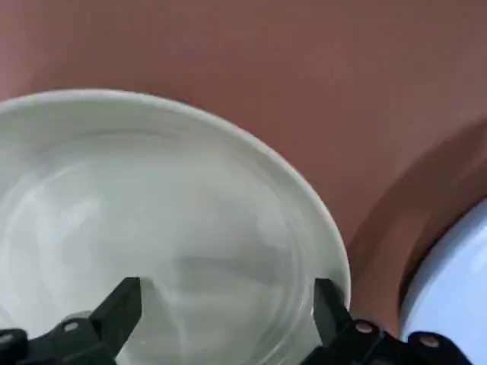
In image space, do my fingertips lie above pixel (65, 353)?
Yes.
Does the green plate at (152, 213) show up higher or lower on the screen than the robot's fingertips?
The green plate at (152, 213) is higher in the frame.
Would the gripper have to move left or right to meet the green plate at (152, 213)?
For the green plate at (152, 213), it's left.
